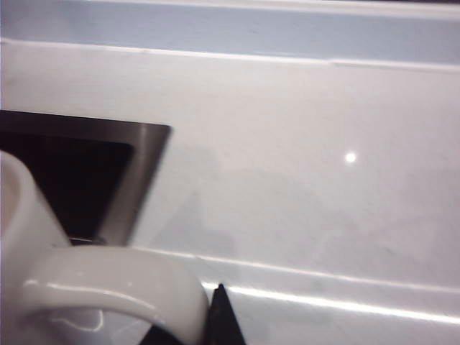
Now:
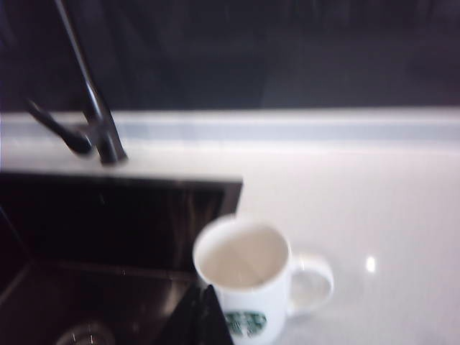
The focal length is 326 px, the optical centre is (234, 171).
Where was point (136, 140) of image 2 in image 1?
out of view
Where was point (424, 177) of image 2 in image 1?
out of view
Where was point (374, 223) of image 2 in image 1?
[404, 236]
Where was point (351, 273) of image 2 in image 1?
out of view
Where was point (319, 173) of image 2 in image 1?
[310, 113]
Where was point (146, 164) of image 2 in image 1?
[10, 83]
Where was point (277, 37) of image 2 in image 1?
out of view
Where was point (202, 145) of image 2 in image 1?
[109, 47]
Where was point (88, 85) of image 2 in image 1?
out of view
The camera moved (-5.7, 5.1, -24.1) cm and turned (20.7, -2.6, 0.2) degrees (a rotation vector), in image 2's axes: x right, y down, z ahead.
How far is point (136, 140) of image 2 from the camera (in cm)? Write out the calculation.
In image 1: out of view, so can't triangulate
Depth ~ 64.9 cm
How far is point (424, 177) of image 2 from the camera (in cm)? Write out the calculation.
In image 1: out of view, so can't triangulate
Depth ~ 50.0 cm
